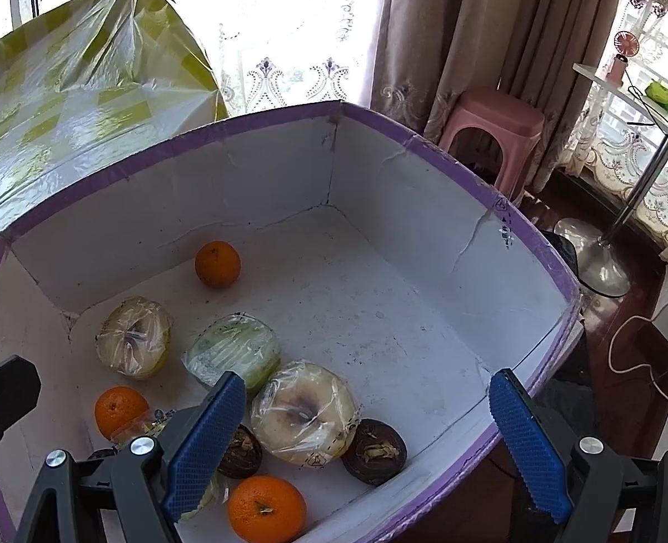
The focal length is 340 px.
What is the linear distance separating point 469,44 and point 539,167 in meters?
0.712

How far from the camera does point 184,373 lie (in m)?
0.226

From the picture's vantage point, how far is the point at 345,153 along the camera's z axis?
0.946 feet

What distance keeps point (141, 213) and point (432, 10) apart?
91.1 centimetres

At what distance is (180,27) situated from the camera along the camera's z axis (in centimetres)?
26.2

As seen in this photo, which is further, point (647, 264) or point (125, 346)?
point (647, 264)

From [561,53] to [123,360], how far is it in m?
1.466

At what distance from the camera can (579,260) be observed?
44.80 inches

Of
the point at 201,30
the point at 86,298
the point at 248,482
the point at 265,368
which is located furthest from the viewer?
the point at 201,30

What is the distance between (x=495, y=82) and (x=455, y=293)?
4.320 feet

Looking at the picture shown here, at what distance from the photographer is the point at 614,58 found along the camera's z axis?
0.630 metres

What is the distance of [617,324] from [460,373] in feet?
3.978

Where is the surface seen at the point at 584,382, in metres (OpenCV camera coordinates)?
(0.755, 0.334, 0.794)

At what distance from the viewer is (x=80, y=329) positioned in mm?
237

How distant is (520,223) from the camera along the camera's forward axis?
0.597 ft

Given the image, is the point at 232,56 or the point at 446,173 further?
the point at 232,56

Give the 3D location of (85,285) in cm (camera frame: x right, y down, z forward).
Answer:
(-21.2, 0.9, 23.5)

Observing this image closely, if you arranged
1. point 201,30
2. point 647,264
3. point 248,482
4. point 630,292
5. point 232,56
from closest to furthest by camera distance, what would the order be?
point 248,482, point 201,30, point 232,56, point 630,292, point 647,264

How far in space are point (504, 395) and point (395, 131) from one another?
0.680 ft

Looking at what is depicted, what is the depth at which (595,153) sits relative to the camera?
1205mm

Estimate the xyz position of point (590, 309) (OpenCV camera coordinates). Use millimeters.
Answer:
(942, 135, 1000)

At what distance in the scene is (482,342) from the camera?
236 mm
